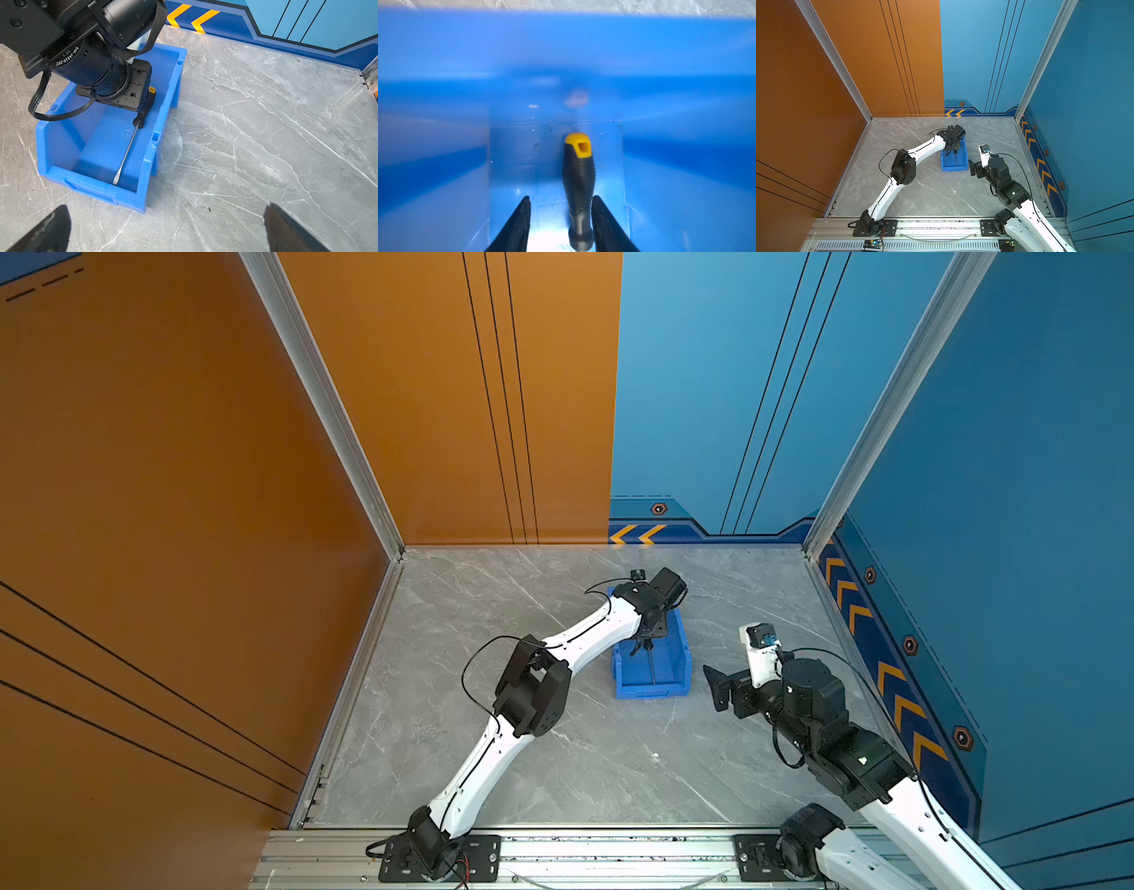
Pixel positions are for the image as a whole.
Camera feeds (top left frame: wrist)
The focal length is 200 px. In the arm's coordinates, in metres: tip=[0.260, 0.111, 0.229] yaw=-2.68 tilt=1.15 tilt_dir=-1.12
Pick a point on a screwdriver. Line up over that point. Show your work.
Screwdriver: pixel (125, 154)
Spot straight below the gripper: (163, 251)
Offset right in the picture ≈ -0.065 m
Offset up in the picture ≈ 0.130 m
Picture right, in the arm's axes = (cos(yaw), sin(yaw)) = (cos(-2.68), sin(-2.68)) = (-0.895, -0.445)
Picture up, in the arm's axes = (-sin(yaw), cos(yaw)) = (0.445, -0.895)
Move = offset right · picture right + offset up · picture up = -0.065 · (-0.895, -0.445) + 0.130 · (0.445, -0.895) = (0.116, -0.087) m
Goal = tip + move = (0.260, 0.111) + (0.116, -0.087) = (0.376, 0.024) m
Distance to move = √(0.116² + (-0.087)²) = 0.145 m
Lined up before moving (within 0.02 m)? 0.145 ≥ 0.02, so no
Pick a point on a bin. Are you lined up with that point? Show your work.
Bin: pixel (91, 189)
Spot straight below the gripper: (163, 251)
Offset right in the picture ≈ -0.093 m
Offset up in the picture ≈ 0.060 m
Picture right, in the arm's axes = (cos(yaw), sin(yaw)) = (cos(-2.68), sin(-2.68)) = (-0.895, -0.445)
Picture up, in the arm's axes = (-sin(yaw), cos(yaw)) = (0.445, -0.895)
Move = offset right · picture right + offset up · picture up = -0.093 · (-0.895, -0.445) + 0.060 · (0.445, -0.895) = (0.110, -0.012) m
Goal = tip + move = (0.260, 0.111) + (0.110, -0.012) = (0.370, 0.099) m
Distance to move = √(0.110² + (-0.012)²) = 0.111 m
Lined up (within 0.02 m)? 0.111 ≥ 0.02, so no
